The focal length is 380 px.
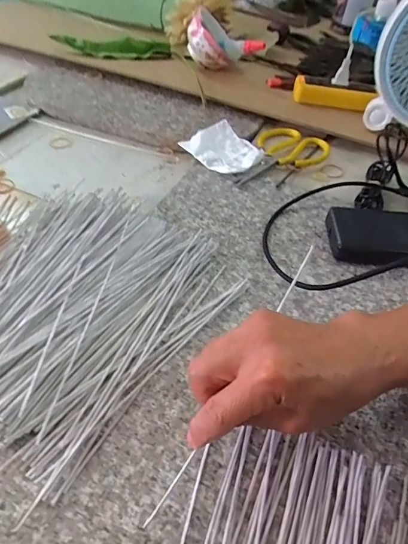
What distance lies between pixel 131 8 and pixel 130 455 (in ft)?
3.27

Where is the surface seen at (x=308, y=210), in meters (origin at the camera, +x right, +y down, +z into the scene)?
(0.136, -0.080, 0.498)

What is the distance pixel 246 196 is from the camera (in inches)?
20.01

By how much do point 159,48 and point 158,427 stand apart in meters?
0.76

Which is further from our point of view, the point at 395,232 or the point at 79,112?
the point at 79,112

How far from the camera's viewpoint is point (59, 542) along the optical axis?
0.817 ft

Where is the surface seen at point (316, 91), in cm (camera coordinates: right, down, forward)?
(19.6, -31.5, 66.7)

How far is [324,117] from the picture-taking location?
0.71 meters

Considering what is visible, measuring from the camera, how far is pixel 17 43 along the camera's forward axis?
765 mm

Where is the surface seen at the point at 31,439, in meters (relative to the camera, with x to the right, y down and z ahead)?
(-0.130, 0.126, 0.289)

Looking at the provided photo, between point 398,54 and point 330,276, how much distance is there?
0.36 m

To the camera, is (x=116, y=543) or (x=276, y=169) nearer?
(x=116, y=543)

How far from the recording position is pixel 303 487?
277 millimetres

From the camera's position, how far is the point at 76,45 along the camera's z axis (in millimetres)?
758

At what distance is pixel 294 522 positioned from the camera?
0.26 m

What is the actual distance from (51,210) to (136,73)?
1.414 ft

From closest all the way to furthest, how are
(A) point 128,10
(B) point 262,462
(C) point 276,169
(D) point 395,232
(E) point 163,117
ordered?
(B) point 262,462, (D) point 395,232, (C) point 276,169, (E) point 163,117, (A) point 128,10

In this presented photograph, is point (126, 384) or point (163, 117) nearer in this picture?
point (126, 384)

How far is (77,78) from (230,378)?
2.263 feet

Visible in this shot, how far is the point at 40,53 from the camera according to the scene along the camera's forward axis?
76.2 cm

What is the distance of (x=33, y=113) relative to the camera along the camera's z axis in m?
0.65

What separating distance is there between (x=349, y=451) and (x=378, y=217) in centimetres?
26.9

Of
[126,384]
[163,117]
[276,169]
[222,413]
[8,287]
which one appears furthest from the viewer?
[163,117]
